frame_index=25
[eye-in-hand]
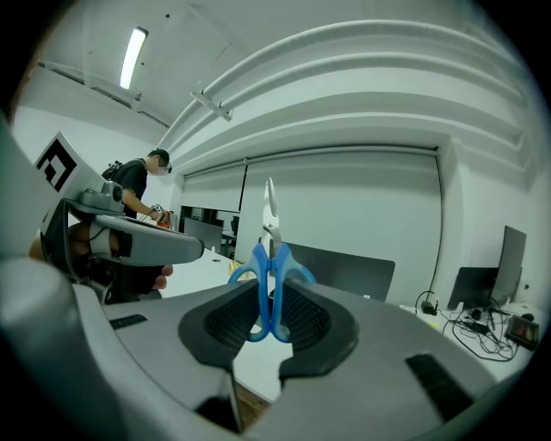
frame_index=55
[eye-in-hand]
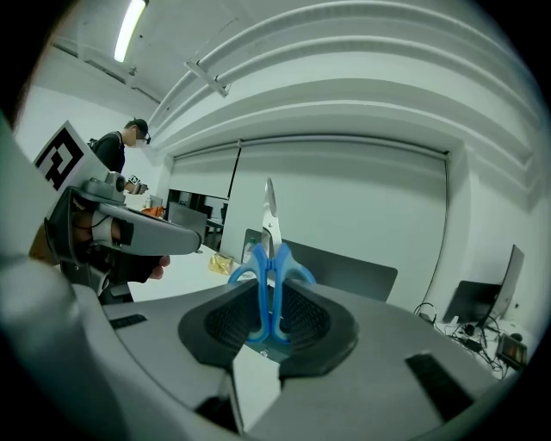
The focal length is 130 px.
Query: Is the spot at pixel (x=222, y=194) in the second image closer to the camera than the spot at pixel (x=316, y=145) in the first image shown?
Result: no
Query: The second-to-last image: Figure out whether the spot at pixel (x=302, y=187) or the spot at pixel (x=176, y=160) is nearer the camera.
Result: the spot at pixel (x=302, y=187)
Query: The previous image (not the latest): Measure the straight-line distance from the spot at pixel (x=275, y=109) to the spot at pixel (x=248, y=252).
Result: 1348 mm
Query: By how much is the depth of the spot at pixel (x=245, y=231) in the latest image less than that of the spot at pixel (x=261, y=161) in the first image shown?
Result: 188 mm
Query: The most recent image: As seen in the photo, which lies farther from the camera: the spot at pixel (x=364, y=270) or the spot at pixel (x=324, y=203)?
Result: the spot at pixel (x=324, y=203)
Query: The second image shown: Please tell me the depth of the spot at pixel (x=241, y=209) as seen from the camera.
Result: 1174 mm
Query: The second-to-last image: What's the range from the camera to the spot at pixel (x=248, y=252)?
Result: 1300 mm
